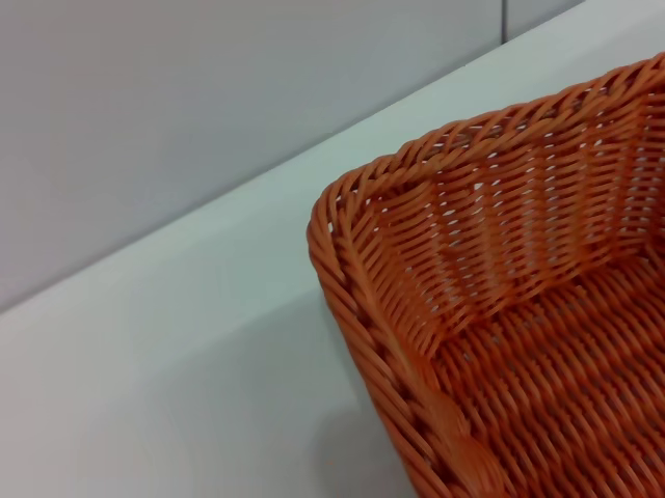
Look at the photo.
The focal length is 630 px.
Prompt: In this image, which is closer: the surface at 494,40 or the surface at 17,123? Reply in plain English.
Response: The surface at 17,123 sits closer.

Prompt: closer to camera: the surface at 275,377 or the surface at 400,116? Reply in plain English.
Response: The surface at 275,377 is in front.

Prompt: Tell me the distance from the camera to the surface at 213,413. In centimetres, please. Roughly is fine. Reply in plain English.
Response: About 36 centimetres from the camera.

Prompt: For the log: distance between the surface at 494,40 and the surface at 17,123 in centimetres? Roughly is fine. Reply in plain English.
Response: Estimated: 33 centimetres.

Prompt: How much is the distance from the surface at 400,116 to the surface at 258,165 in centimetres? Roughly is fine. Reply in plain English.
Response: Roughly 11 centimetres.

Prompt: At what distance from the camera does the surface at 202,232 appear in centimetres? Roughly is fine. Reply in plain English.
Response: Approximately 44 centimetres.

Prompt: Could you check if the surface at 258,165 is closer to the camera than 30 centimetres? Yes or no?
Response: no

